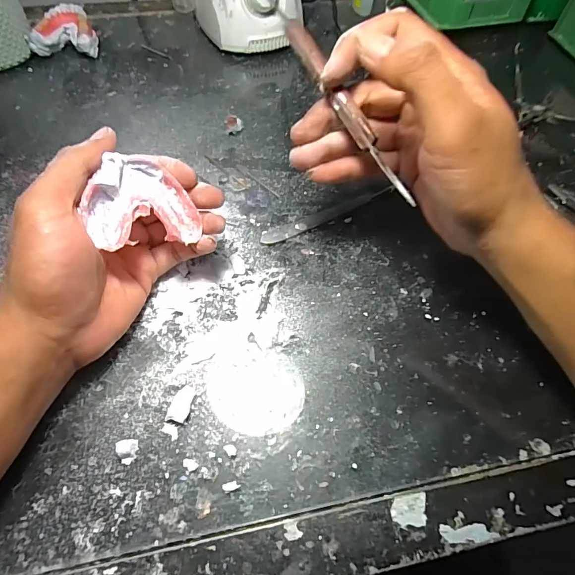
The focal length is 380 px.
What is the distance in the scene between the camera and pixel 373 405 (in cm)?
23.5

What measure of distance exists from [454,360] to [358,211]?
13.7cm

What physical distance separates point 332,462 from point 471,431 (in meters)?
0.089

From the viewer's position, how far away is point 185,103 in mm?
382

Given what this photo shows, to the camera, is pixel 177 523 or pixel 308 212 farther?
pixel 308 212

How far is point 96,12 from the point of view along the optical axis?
1.521 ft

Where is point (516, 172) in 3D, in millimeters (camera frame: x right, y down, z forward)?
(110, -55, 181)

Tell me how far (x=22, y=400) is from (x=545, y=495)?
0.287 metres

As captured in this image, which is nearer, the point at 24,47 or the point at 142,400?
the point at 142,400

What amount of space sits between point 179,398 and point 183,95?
1.029 feet

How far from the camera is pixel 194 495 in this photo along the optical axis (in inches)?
8.11

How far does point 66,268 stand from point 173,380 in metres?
0.093

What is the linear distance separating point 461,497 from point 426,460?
25 mm

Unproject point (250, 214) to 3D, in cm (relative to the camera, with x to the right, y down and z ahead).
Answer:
(-3.1, -6.0, 30.8)

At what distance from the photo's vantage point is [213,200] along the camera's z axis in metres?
0.233

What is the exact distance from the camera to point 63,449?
0.705 ft

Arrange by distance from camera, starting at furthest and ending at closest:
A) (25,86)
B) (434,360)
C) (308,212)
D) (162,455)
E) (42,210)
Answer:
(25,86)
(308,212)
(434,360)
(162,455)
(42,210)

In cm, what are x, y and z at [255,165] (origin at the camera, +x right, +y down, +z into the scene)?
(-2.9, -11.1, 34.0)

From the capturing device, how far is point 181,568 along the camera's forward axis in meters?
0.191

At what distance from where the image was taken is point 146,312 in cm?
26.0

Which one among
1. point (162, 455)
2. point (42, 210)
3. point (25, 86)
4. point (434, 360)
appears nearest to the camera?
point (42, 210)

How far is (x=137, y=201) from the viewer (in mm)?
214

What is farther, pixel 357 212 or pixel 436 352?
pixel 357 212
